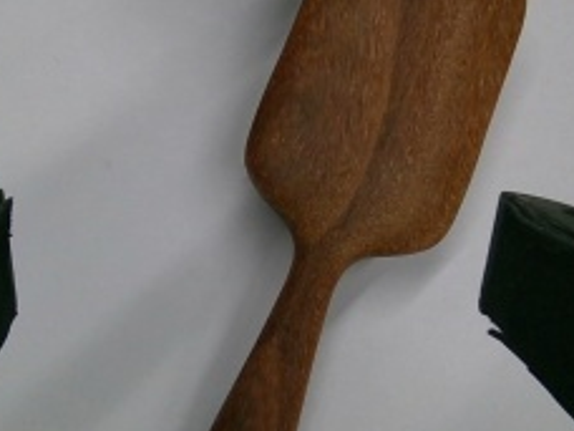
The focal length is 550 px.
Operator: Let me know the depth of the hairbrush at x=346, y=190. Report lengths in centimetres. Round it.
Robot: approx. 20 cm
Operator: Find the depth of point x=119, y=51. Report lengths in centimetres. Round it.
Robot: approx. 24 cm
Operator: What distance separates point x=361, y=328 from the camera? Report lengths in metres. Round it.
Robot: approx. 0.22 m
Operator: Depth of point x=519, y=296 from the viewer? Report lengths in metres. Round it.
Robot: approx. 0.09 m
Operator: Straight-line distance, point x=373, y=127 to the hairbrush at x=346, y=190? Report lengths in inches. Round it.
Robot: approx. 1 in
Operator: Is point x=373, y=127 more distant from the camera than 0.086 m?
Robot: yes
